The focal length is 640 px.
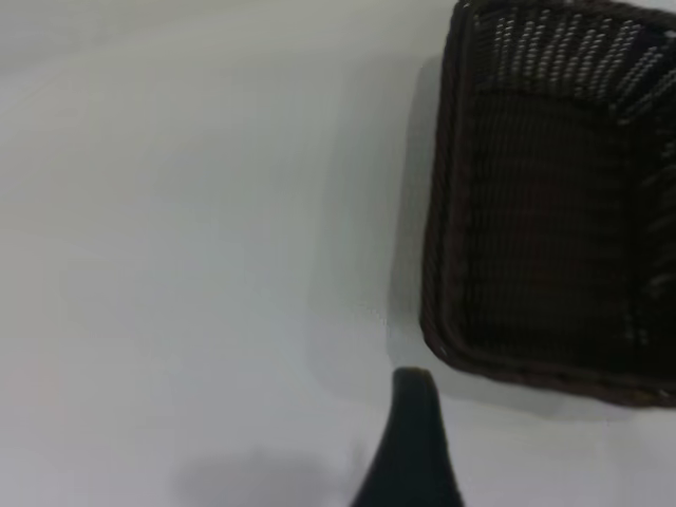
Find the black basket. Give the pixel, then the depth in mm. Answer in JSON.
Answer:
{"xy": [550, 201], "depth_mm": 542}

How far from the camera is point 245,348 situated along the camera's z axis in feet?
1.625

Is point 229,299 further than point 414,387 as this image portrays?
Yes

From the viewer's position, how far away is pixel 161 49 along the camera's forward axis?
1.886 feet

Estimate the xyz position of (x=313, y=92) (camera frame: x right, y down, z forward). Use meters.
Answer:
(-0.028, -0.149, 0.570)

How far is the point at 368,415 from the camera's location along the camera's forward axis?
0.485 metres

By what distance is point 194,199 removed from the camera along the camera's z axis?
0.532 metres

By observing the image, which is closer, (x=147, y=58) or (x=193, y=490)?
(x=193, y=490)

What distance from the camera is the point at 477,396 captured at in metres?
0.494

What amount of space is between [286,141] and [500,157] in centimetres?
18.2

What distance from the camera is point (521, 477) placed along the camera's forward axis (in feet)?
1.567

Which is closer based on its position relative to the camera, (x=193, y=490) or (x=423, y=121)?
(x=193, y=490)

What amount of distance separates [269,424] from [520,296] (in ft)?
0.712

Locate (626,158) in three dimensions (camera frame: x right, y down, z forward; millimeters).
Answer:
(240, -88, 557)

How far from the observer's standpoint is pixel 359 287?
1.693 ft

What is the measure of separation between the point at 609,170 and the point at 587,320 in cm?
13.7

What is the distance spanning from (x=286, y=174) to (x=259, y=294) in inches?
4.19

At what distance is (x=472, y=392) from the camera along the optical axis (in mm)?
495
